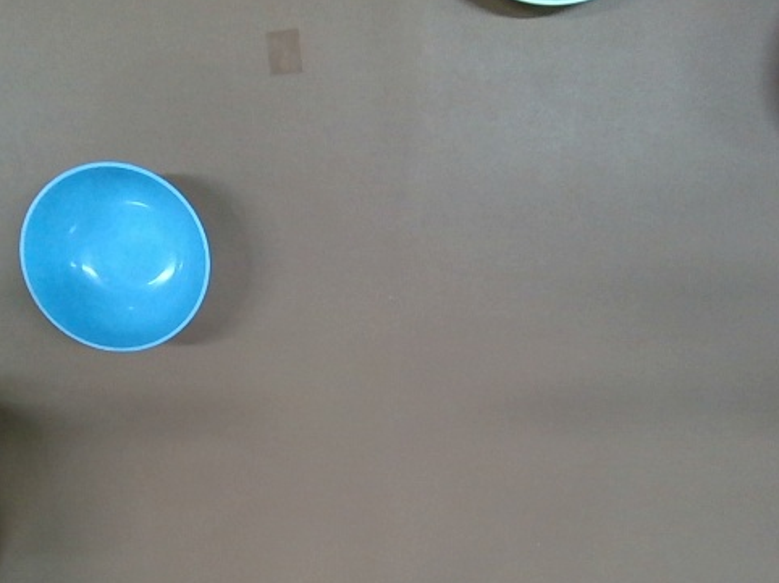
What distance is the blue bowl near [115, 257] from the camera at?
486 mm

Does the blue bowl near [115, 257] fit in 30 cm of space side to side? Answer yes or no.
yes

